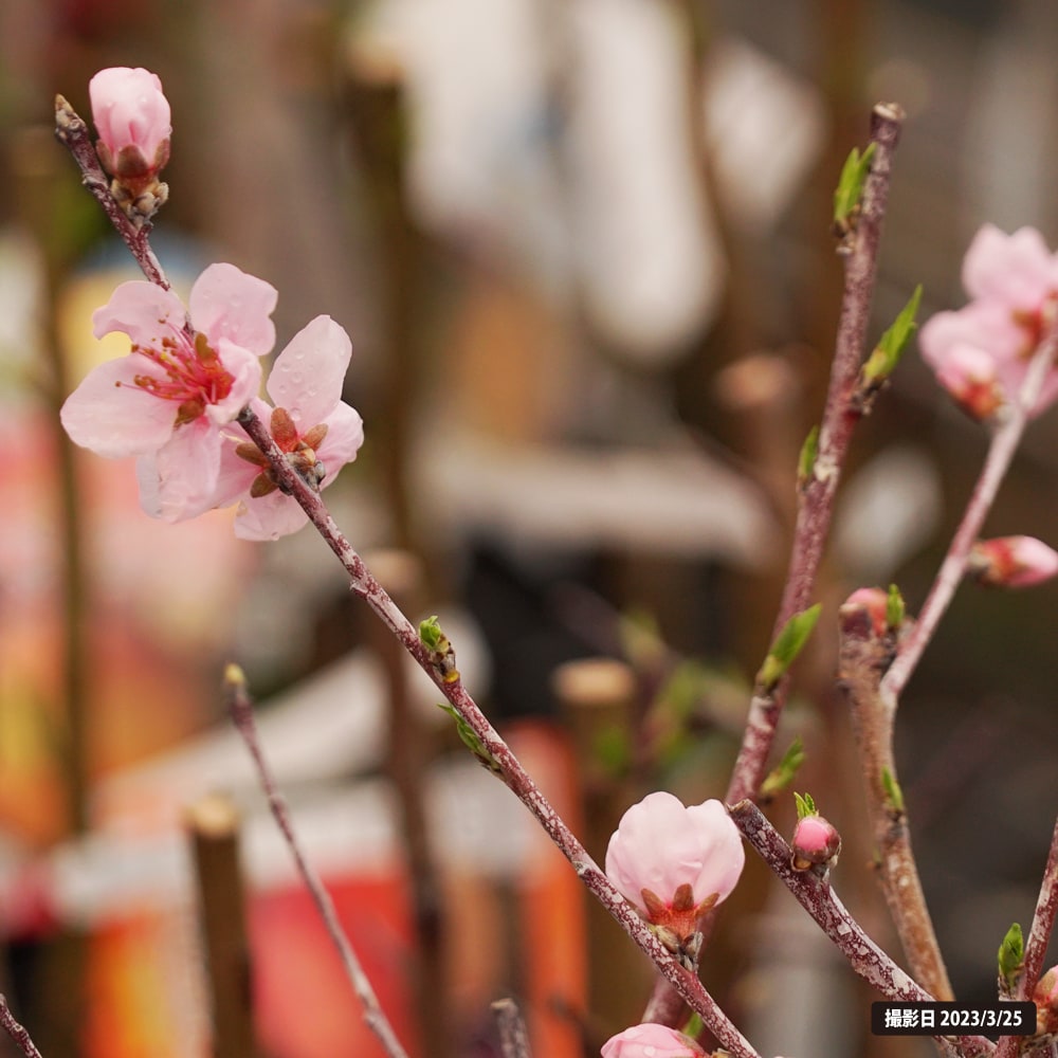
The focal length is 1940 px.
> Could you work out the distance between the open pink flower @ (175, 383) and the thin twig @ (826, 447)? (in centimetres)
The direct distance between the open pink flower @ (175, 383) and the thin twig @ (826, 447) works out to 12.2 cm.
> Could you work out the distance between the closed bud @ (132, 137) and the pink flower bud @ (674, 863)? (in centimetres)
The direct distance between the closed bud @ (132, 137) and the pink flower bud @ (674, 863) works out to 14.5 cm.
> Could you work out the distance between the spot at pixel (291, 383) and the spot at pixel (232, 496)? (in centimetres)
The direct distance between the spot at pixel (291, 383) and the spot at pixel (232, 496) works out to 2.2 cm.
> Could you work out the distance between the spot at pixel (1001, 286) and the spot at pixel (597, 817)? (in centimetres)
The direct distance between the spot at pixel (1001, 286) and the spot at pixel (597, 817) works out to 17.9 cm.
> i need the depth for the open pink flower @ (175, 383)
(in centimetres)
In this image, the depth of the open pink flower @ (175, 383) is roughly 31.9 cm.
